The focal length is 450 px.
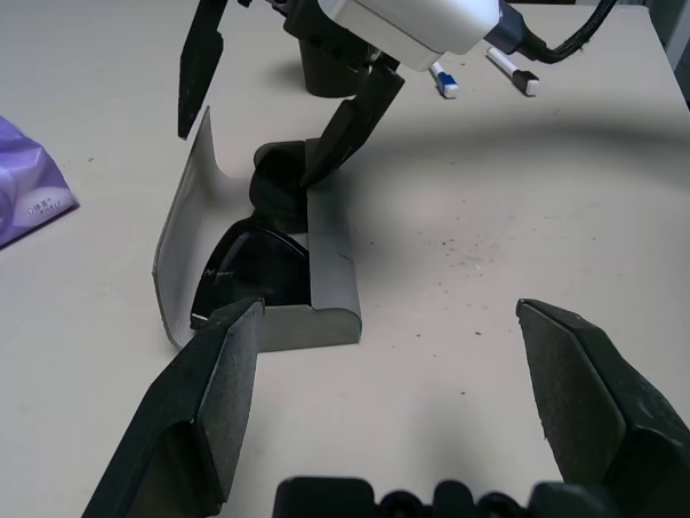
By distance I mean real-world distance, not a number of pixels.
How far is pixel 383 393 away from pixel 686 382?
0.121m

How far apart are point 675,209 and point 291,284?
0.741 feet

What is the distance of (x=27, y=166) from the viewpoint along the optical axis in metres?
0.259

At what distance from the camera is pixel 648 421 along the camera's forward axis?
7.1 cm

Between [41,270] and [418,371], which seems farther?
[41,270]

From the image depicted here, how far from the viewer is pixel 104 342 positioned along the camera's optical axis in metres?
0.210

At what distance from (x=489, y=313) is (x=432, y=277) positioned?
35 millimetres

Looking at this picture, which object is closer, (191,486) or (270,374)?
(191,486)

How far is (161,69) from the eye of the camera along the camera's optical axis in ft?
1.607

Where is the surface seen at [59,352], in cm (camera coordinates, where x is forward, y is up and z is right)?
(20.7, -4.4, -13.3)

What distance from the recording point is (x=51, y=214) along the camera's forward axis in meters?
0.282

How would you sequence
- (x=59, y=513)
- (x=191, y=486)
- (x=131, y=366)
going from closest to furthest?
(x=191, y=486) → (x=59, y=513) → (x=131, y=366)

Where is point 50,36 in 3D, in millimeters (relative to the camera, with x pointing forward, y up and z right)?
(611, 305, -402)

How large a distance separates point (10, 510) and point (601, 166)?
354 mm

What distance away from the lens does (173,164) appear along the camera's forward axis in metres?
0.333

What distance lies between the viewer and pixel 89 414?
18.2 centimetres

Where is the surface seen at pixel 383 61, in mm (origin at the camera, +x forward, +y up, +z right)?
(220, 97, 19)

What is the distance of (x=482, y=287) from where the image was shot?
8.72 inches

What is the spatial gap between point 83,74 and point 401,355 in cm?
49.2

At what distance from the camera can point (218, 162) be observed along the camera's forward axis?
0.329 meters

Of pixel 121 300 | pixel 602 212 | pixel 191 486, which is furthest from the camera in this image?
pixel 602 212

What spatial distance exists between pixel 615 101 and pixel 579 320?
0.349 m

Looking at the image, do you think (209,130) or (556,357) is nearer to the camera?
(556,357)
